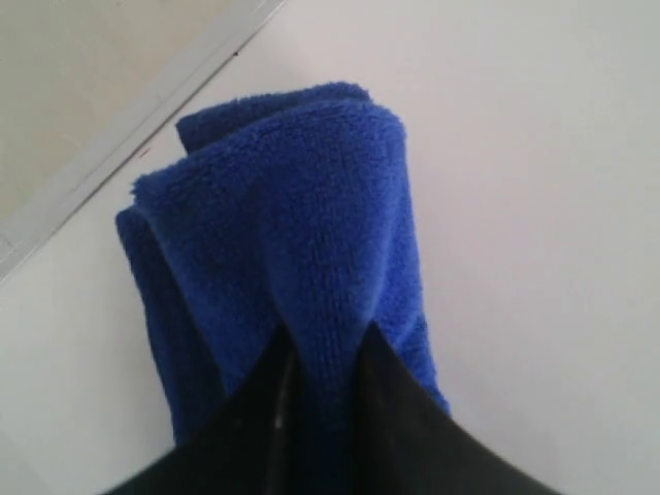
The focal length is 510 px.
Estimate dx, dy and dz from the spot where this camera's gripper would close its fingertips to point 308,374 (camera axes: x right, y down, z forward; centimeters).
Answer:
(-0.3, -0.4, -2.4)

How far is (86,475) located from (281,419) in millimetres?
104

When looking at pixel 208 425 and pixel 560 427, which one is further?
pixel 560 427

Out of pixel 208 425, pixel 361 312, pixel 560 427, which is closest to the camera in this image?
pixel 208 425

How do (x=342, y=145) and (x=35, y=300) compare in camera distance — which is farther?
(x=35, y=300)

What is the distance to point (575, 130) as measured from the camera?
6.38 inches

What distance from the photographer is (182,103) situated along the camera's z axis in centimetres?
17.4

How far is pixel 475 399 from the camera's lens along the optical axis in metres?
0.147

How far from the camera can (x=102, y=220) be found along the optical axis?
6.57 inches

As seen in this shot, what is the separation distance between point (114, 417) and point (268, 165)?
99 mm

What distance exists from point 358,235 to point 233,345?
1.46 inches

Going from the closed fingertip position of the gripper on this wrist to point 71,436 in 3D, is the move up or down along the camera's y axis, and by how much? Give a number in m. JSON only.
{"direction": "down", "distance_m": 0.031}

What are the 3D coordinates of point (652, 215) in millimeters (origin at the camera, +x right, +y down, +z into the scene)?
(97, -4, 155)

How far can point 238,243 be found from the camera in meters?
0.106

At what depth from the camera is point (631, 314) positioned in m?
0.149

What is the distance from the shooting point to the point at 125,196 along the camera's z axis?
0.168 m

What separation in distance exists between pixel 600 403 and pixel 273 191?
0.112 meters

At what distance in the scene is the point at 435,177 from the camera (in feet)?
0.532

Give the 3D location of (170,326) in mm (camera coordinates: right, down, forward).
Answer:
(-39, 25, 126)

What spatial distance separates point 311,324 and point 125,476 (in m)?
0.094

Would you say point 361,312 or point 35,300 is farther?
point 35,300

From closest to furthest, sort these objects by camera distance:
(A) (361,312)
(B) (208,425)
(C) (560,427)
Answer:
(B) (208,425) → (A) (361,312) → (C) (560,427)

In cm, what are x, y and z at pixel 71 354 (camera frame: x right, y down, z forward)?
(-7.9, 3.9, 15.8)

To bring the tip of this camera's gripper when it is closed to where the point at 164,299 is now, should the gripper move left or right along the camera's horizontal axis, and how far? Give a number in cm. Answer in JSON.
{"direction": "left", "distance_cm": 4.0}

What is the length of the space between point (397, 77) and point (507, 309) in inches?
3.25

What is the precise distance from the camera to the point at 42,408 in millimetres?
155

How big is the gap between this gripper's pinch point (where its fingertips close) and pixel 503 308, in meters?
0.062
